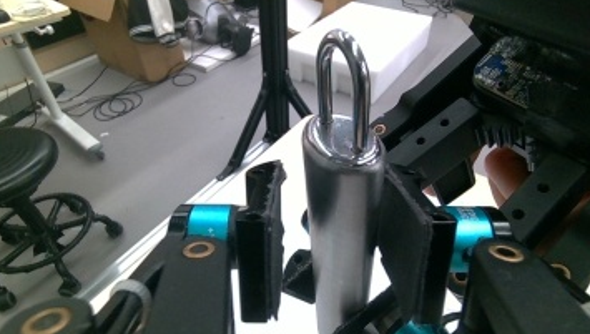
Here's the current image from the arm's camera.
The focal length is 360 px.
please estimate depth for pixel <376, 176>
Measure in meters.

0.08 metres

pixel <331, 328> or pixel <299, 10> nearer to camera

pixel <331, 328>

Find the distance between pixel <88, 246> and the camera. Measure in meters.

1.26 metres

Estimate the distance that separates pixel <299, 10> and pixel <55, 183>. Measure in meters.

1.81 metres

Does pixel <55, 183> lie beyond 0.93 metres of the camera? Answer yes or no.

yes

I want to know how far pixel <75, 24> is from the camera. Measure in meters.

2.25 metres

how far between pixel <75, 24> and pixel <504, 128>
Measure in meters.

2.73 metres

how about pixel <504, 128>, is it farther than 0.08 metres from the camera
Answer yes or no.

yes

